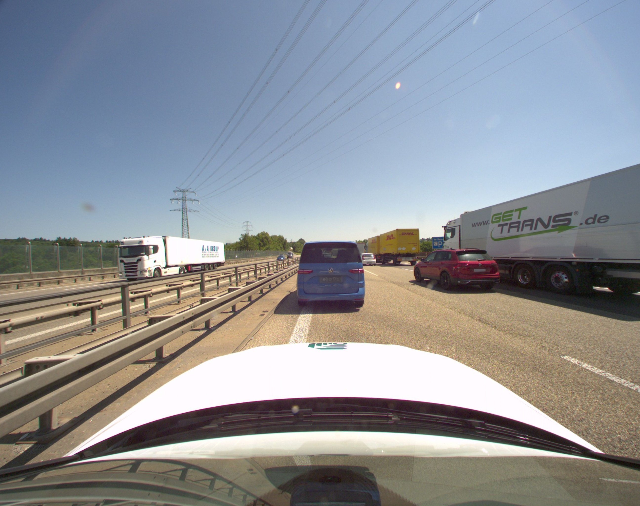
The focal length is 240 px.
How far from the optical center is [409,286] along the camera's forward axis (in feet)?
34.8

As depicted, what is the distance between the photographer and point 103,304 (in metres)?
4.75

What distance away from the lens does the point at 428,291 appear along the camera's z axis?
9141 mm

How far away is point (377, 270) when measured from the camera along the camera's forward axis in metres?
20.4

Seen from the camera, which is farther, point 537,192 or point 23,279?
point 23,279

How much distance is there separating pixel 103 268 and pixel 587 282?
120 ft

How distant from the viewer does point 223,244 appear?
36.7 meters

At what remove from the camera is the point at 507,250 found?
33.9 ft

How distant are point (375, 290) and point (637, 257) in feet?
22.9

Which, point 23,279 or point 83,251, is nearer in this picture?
point 23,279

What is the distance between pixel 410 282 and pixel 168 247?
23.0 meters

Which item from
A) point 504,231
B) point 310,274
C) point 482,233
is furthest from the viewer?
point 482,233

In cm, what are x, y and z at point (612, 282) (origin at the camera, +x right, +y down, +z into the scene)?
(856, 89, 710)

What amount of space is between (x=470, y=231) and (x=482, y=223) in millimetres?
929

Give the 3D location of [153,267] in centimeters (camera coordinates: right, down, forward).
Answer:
(-1564, 143, 2185)

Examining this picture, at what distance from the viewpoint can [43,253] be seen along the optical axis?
20.5m

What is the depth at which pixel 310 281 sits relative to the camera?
629 cm

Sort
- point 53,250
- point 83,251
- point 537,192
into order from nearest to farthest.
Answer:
point 537,192 < point 53,250 < point 83,251

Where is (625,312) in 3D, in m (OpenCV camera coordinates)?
(7.17, 1.42, 5.71)

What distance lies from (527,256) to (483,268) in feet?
7.22

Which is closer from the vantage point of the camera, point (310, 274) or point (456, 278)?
point (310, 274)

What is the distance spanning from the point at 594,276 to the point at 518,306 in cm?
343

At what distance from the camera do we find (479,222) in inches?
477
